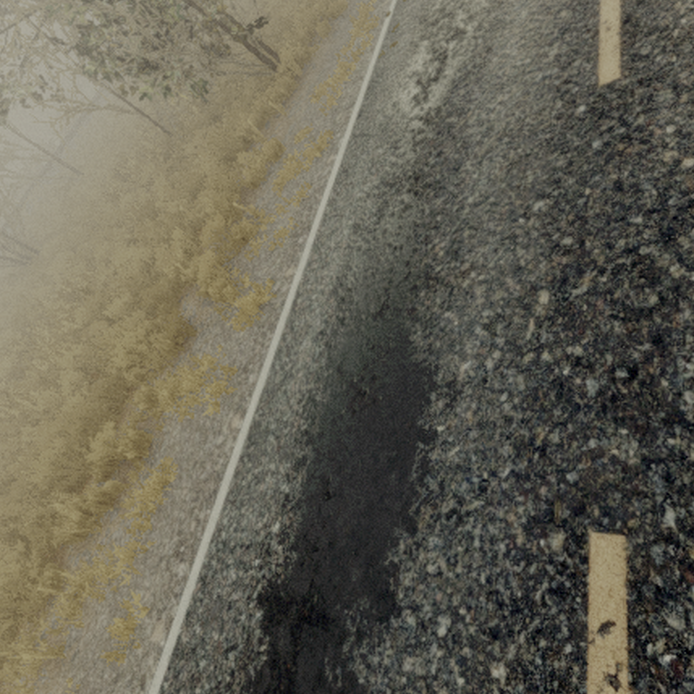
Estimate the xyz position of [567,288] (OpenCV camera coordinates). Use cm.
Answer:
(148, -40, 333)

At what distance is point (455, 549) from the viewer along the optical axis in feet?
10.1

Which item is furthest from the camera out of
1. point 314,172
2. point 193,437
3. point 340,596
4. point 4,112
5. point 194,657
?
point 4,112

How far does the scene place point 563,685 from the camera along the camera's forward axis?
240 cm

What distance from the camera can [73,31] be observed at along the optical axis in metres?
12.0

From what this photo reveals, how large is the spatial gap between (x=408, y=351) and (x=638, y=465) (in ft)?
6.35

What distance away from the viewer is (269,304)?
6616 millimetres

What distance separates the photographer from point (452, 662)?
2815 millimetres

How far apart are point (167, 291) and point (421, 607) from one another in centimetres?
746

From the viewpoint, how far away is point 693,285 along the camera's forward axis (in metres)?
2.76

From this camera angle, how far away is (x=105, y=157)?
65.7 feet

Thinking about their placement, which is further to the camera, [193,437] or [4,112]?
[4,112]

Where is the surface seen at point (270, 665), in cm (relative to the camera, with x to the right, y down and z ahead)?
(-50, 214, 371)

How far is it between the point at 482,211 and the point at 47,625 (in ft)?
22.3

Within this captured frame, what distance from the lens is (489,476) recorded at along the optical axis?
3135 millimetres

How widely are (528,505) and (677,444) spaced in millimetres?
844

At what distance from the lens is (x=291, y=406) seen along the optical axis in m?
4.96

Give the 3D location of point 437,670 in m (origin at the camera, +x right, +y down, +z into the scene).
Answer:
(0.50, 1.72, 2.85)

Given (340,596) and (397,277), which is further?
(397,277)

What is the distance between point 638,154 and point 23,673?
7.93m

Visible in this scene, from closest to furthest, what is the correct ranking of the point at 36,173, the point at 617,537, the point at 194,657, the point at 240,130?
1. the point at 617,537
2. the point at 194,657
3. the point at 240,130
4. the point at 36,173

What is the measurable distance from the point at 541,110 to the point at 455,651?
4169mm

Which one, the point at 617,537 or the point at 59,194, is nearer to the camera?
the point at 617,537
